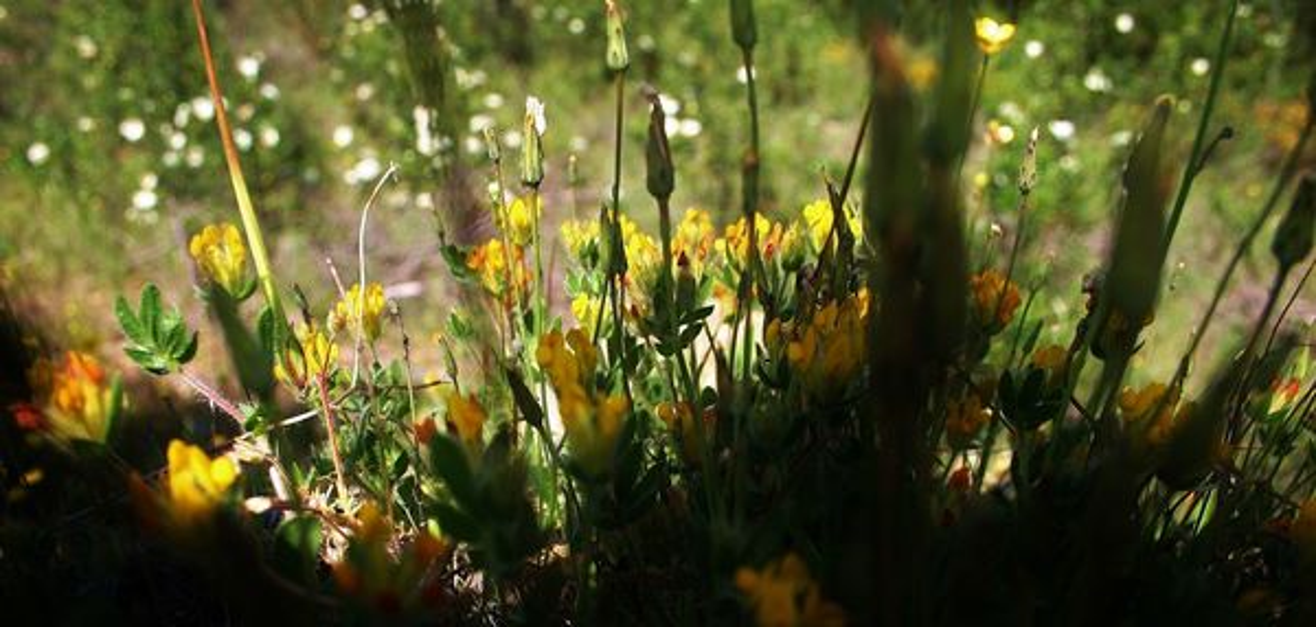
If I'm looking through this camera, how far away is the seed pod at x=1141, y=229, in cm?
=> 19.6
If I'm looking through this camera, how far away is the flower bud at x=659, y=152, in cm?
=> 23.8
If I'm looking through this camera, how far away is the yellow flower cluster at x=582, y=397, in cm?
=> 23.5
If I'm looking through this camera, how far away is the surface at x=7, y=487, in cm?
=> 31.3
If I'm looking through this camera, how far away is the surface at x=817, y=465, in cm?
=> 28.9
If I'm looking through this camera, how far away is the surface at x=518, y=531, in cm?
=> 23.2
